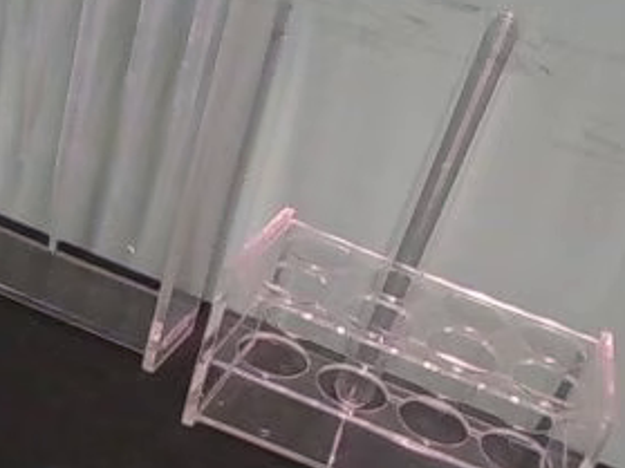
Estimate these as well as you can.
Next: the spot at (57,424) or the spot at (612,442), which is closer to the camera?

the spot at (57,424)

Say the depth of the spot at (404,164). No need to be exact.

40 centimeters

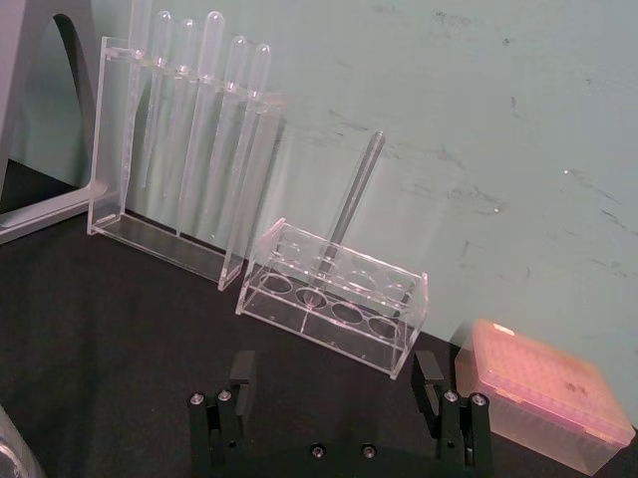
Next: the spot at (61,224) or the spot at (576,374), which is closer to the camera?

the spot at (576,374)

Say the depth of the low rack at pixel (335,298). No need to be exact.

41 centimeters

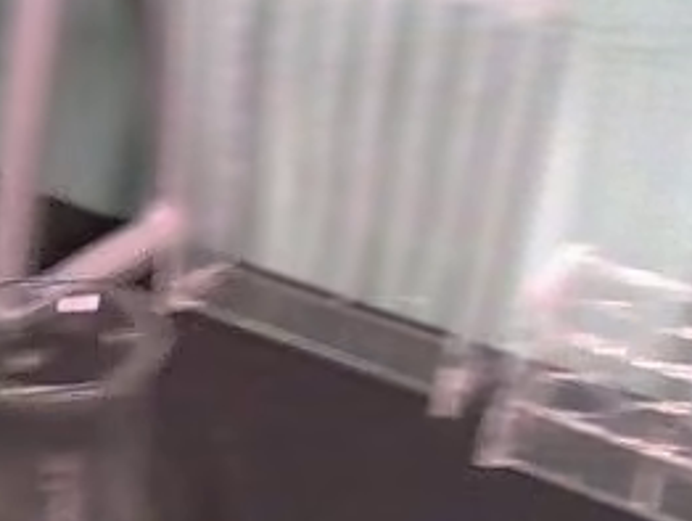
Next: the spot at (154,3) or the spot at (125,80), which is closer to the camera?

the spot at (154,3)

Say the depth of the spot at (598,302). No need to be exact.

48 centimeters

